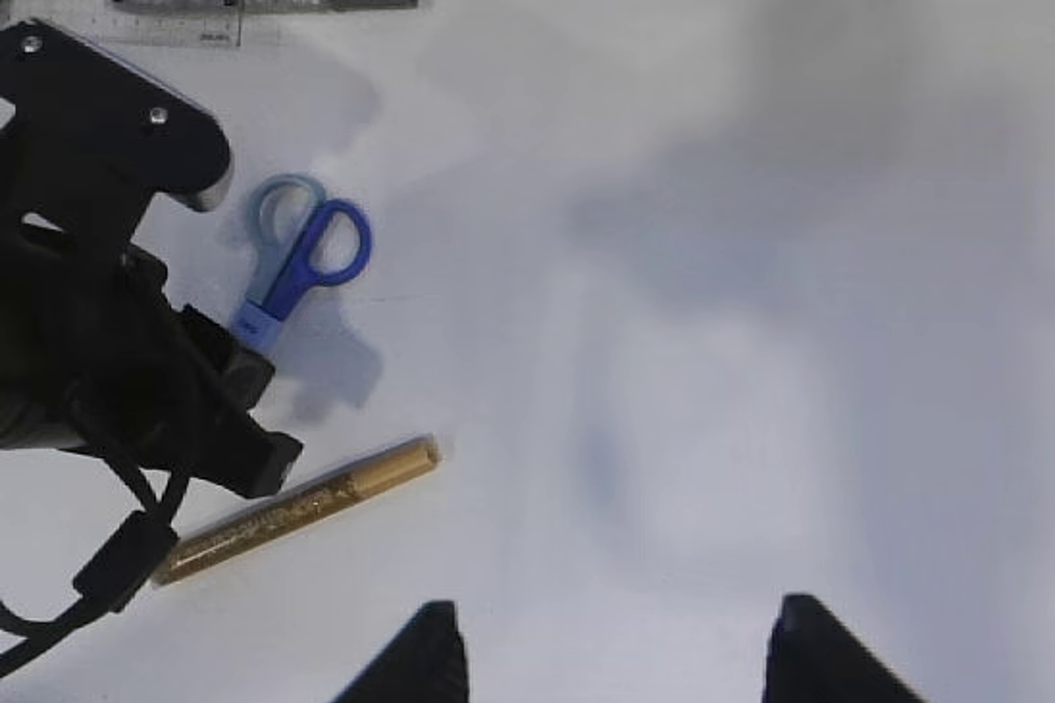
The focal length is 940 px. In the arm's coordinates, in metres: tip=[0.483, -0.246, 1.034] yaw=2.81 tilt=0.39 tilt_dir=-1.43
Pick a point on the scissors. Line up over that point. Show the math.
Scissors: pixel (307, 247)
Going straight down, the gripper lands at: (714, 439)
Error right in the picture ≈ -0.165 m
Error up in the picture ≈ 0.076 m
Picture right, in the arm's axes = (cos(yaw), sin(yaw)) = (cos(2.81), sin(2.81)) = (-0.946, 0.326)
Picture up, in the arm's axes = (-sin(yaw), cos(yaw)) = (-0.326, -0.946)
Move = error right × picture right + error up × picture up = -0.165 × (-0.946, 0.326) + 0.076 × (-0.326, -0.946) = (0.131, -0.126) m
Target = tip + move = (0.483, -0.246) + (0.131, -0.126) = (0.614, -0.372) m
Distance to move = √(0.131² + (-0.126)²) = 0.182 m
Lined up before the move (within 0.02 m)? 0.182 ≥ 0.02, so no
